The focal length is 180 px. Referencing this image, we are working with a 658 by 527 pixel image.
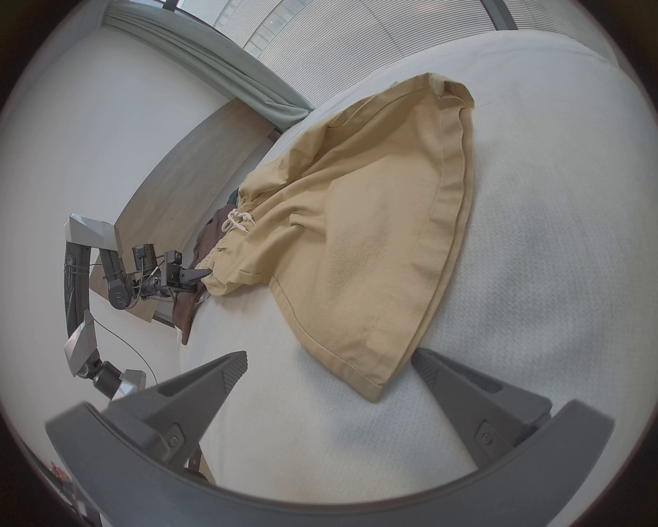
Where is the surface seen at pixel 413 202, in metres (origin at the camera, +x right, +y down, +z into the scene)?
(0.056, -0.040, 0.106)

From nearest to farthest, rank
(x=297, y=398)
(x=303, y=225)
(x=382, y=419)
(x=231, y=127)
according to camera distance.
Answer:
(x=382, y=419), (x=297, y=398), (x=303, y=225), (x=231, y=127)

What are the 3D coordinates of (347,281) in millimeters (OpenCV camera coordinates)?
(12, 11, 109)

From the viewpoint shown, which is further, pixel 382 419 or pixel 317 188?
pixel 317 188

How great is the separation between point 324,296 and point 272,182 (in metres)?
0.26

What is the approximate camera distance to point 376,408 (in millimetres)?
68

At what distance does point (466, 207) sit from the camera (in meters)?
0.08

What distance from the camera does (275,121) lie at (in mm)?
1005

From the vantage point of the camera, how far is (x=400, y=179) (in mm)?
122

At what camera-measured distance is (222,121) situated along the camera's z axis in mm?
853

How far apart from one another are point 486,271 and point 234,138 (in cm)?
136.3

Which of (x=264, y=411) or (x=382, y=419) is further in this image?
(x=264, y=411)

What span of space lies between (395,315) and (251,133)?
141.1 cm

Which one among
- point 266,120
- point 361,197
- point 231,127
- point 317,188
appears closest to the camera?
point 361,197

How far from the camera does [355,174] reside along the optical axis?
0.526 ft

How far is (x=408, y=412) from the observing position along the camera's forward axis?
0.06 m

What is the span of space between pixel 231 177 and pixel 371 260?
3.830 ft

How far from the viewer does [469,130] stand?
8.1 cm

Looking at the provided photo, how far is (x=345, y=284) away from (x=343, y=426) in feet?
0.26

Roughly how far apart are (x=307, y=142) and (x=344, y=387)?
10.17 inches

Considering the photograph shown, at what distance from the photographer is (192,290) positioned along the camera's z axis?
350 millimetres

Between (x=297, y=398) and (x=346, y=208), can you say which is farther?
(x=346, y=208)

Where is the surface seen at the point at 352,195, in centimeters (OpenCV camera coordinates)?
(2.0, -5.6, 14.1)
